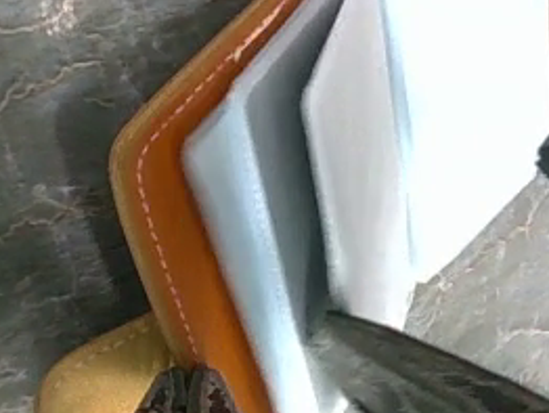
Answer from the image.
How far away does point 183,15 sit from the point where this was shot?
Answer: 5.7 in from the camera.
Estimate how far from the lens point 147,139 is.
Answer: Maybe 5.1 in.
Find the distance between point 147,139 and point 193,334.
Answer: 1.4 in
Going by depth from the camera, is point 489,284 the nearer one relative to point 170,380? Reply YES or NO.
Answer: NO.
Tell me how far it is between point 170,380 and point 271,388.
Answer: roughly 1.2 in
